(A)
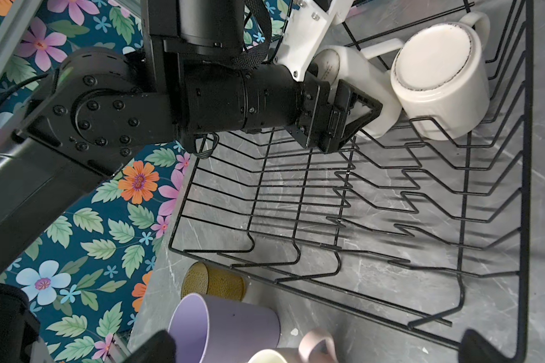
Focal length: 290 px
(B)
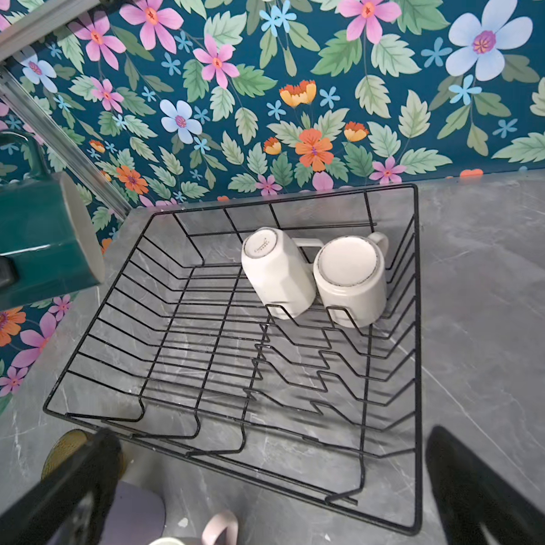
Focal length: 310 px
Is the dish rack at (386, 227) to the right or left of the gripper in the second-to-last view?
Right
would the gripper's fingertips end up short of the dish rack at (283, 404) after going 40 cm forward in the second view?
Nope
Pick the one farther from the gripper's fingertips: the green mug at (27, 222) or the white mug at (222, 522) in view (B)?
The white mug
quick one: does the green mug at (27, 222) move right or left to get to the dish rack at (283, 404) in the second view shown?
Right
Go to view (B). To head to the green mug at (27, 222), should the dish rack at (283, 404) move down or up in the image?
Up
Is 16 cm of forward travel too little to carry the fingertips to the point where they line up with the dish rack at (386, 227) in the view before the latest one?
Yep
